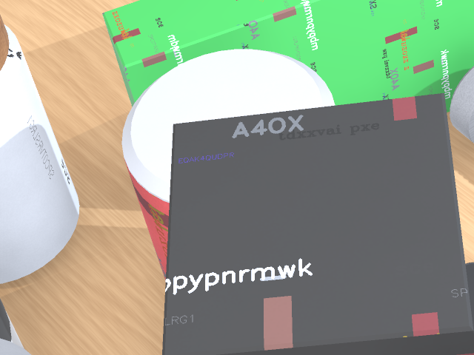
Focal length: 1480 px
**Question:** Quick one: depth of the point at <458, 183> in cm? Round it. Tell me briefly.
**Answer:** Estimated at 61 centimeters.

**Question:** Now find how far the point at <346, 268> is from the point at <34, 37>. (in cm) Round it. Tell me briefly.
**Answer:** Roughly 40 centimeters in a straight line.

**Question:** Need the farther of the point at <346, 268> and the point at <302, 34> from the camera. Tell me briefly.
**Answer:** My answer is the point at <302, 34>.

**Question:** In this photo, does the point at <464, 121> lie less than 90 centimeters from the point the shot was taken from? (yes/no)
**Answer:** yes

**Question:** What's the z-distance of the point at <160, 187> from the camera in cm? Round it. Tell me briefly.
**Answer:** Its depth is about 49 centimeters.

